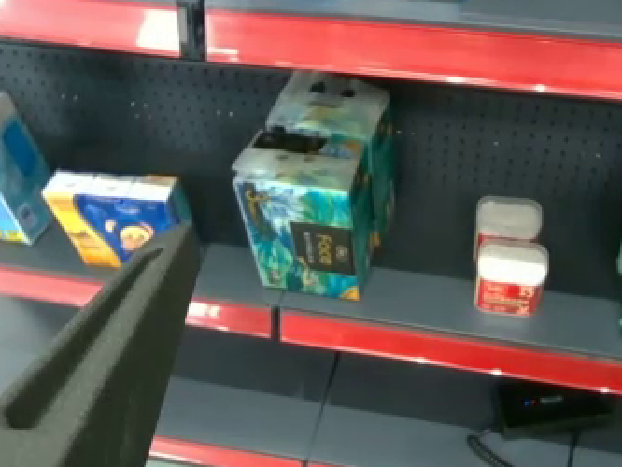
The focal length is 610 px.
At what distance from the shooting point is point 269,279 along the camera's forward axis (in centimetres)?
75.7

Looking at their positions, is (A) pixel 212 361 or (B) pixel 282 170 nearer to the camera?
(B) pixel 282 170

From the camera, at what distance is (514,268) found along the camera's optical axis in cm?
67.5

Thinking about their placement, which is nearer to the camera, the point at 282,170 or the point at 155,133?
the point at 282,170

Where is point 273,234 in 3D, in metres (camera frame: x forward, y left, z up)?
(0.700, 0.040, -0.002)

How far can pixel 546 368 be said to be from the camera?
2.201 ft

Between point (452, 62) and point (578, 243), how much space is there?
434 millimetres

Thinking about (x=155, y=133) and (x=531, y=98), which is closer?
(x=531, y=98)

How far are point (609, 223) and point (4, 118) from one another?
799 millimetres

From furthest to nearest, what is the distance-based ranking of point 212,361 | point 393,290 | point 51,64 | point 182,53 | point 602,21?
point 212,361, point 51,64, point 393,290, point 182,53, point 602,21

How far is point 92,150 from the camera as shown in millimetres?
1000

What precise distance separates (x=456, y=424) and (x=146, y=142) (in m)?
0.660

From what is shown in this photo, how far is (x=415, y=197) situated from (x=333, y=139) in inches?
8.84

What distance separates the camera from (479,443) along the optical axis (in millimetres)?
917

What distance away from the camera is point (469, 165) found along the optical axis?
849 mm

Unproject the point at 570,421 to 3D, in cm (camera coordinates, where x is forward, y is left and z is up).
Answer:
(91.1, -41.6, -30.2)

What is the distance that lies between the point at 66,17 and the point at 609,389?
663 millimetres

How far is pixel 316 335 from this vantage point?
2.425 feet

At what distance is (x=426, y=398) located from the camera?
98.4cm

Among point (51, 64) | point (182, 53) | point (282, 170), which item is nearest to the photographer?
point (182, 53)

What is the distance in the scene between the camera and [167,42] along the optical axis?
52.2 centimetres

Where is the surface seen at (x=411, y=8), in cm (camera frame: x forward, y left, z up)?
(47.6, -8.0, 17.4)

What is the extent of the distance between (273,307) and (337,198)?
18.1 centimetres
